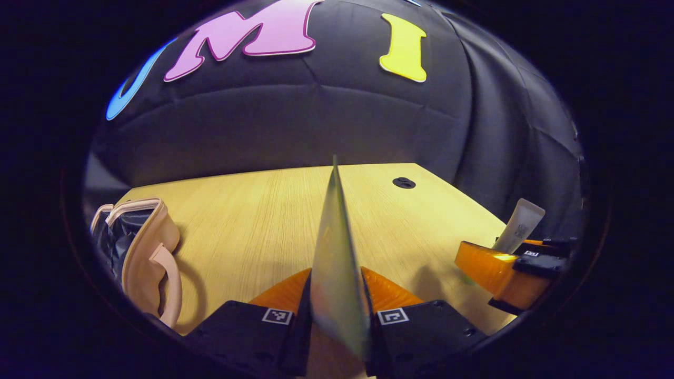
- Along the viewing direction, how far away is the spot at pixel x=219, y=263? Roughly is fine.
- 17 centimetres
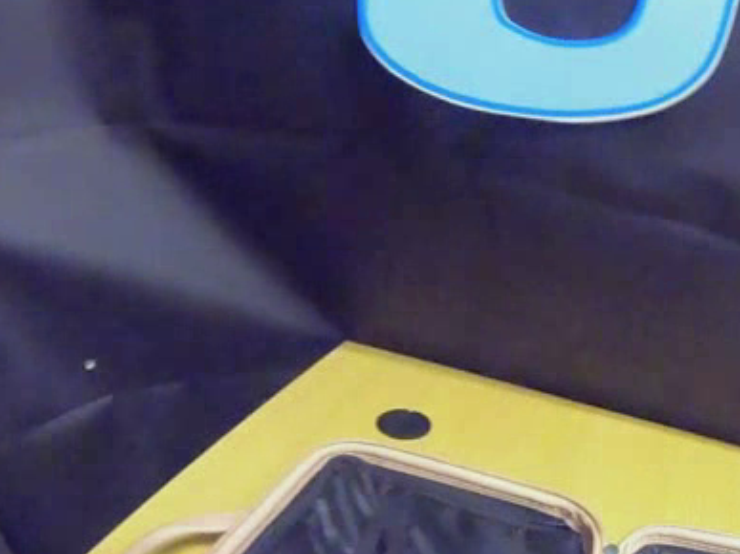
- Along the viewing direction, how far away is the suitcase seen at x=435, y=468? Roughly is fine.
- 43 centimetres
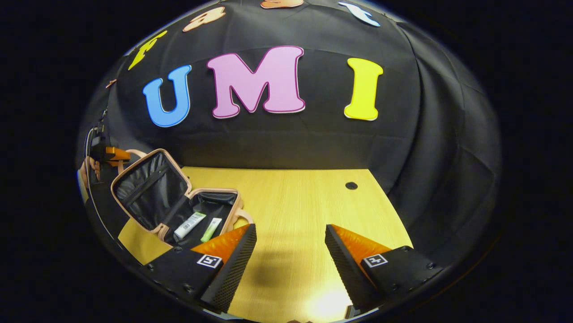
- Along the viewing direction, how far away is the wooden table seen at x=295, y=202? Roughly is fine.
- 53 centimetres
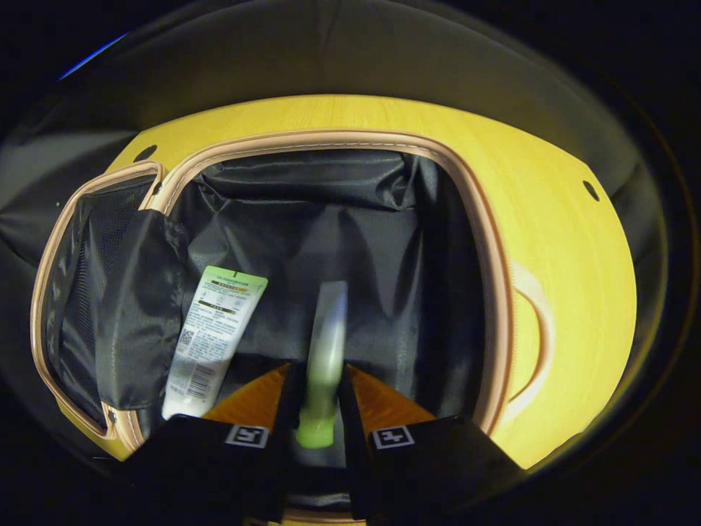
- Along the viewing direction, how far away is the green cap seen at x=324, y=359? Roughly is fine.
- 13 centimetres
